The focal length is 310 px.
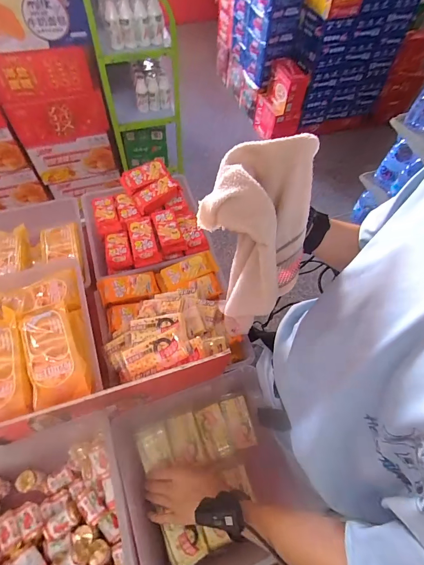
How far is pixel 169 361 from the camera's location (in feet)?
1.78

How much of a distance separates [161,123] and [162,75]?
0.615 ft

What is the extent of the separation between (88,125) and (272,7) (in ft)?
3.42

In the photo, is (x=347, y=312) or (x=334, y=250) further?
(x=334, y=250)

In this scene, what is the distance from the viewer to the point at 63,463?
0.57m

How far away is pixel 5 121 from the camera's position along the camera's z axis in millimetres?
1300

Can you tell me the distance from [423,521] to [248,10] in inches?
87.26

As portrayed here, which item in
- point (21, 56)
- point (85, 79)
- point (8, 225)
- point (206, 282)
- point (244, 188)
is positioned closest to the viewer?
point (244, 188)

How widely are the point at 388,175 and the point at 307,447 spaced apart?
1214mm

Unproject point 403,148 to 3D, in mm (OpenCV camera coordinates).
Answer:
(701, -489, 1141)

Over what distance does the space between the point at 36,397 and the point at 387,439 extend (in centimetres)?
45.3

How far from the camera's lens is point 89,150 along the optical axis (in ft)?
5.21

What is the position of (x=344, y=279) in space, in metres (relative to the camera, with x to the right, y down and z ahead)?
(0.165, -0.003, 0.387)

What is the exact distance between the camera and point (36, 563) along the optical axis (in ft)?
1.55

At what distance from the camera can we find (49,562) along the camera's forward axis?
0.49 metres

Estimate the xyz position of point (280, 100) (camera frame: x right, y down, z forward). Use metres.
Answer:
(0.420, -1.126, 1.928)

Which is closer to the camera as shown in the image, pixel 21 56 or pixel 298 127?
pixel 21 56

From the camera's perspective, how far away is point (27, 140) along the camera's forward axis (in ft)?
4.64

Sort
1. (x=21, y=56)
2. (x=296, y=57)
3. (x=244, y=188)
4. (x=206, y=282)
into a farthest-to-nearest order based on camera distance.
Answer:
(x=296, y=57) > (x=21, y=56) > (x=206, y=282) > (x=244, y=188)

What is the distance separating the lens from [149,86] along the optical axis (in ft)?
4.26

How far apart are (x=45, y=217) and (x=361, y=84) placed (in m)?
1.88

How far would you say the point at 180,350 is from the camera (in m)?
0.55

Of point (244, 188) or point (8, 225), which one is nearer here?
point (244, 188)
